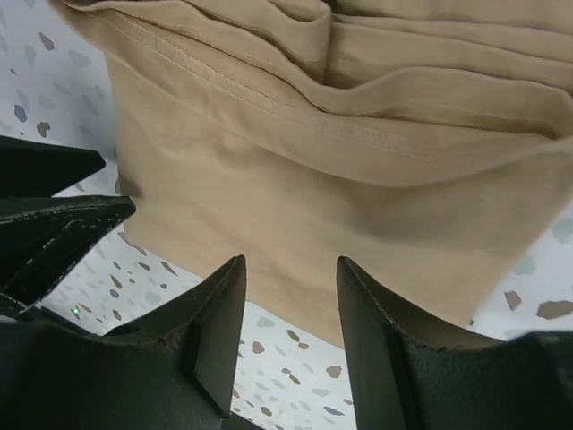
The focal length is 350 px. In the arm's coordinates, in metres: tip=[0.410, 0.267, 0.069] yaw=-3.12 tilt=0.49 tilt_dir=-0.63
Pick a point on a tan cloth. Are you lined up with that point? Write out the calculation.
Tan cloth: pixel (295, 136)
Going straight down, the gripper lands at: (317, 222)
Gap right in the picture ≈ -0.009 m
Gap up in the picture ≈ 0.045 m
Picture right, in the arm's axes = (cos(yaw), sin(yaw)) = (cos(-3.12), sin(-3.12)) = (-1.000, -0.022)
Picture up, in the arm's axes = (-sin(yaw), cos(yaw)) = (0.022, -1.000)
Move = gap right × picture right + gap up × picture up = -0.009 × (-1.000, -0.022) + 0.045 × (0.022, -1.000) = (0.010, -0.045) m
New position = tip + move = (0.410, 0.267) + (0.010, -0.045) = (0.420, 0.222) m
Length of the move = √(0.010² + (-0.045)²) = 0.046 m
Lined up (within 0.02 m)? 0.046 ≥ 0.02, so no
